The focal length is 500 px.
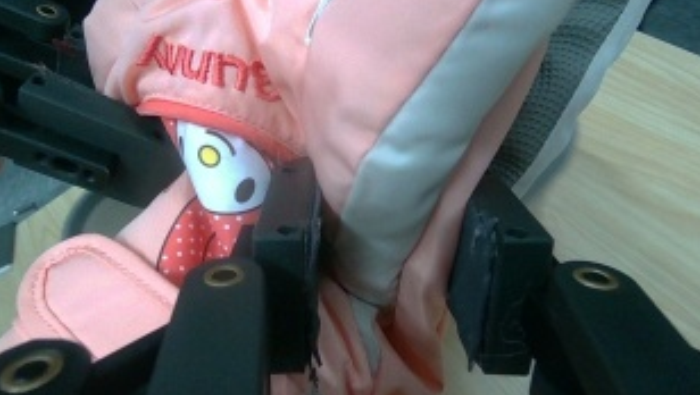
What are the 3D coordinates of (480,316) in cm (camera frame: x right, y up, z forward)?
(2.0, -1.9, 7.9)

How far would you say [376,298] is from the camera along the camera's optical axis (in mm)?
95

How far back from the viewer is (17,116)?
10.0cm

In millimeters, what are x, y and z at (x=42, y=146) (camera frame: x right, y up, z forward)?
(-65, 11, 100)

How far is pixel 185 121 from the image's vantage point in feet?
0.298

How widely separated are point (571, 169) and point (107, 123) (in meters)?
0.328

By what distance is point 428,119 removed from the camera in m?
0.071

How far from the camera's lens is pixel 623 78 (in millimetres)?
385

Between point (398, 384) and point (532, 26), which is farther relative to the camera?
point (398, 384)

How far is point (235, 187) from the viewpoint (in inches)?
3.55

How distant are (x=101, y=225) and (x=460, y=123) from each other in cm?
29.9

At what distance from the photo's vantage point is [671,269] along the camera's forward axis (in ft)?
0.985

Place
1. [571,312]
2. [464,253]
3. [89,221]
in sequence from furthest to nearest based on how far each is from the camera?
1. [89,221]
2. [464,253]
3. [571,312]

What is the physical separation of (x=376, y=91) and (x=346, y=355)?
0.159 feet

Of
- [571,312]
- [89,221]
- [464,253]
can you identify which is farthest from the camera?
[89,221]

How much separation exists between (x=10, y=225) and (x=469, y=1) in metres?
0.483

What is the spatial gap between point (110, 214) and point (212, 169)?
262 mm

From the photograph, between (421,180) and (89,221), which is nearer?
(421,180)

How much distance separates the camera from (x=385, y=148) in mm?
74

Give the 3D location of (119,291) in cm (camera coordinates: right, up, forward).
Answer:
(-3.9, -1.6, 8.3)

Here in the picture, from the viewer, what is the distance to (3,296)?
382 millimetres

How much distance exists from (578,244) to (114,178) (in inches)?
11.67
